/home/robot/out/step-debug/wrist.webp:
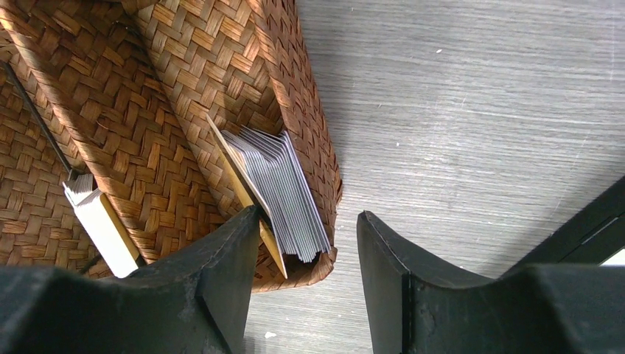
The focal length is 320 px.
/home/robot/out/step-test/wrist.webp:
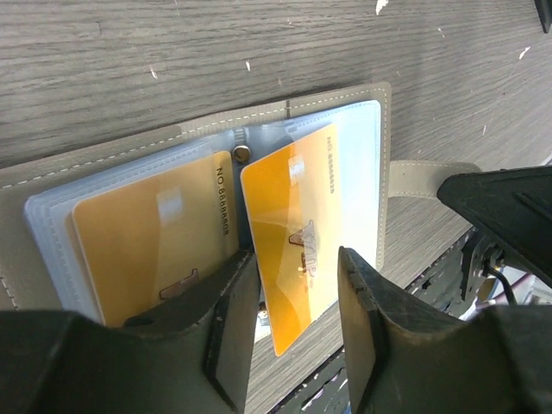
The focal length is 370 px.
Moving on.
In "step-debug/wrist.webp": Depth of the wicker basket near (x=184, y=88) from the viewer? 198 mm
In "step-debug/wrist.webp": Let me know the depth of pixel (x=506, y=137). 193 mm
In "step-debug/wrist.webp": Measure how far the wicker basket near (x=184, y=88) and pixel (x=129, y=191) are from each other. 77 mm
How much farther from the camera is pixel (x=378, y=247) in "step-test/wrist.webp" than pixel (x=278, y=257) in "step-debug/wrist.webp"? 64 mm
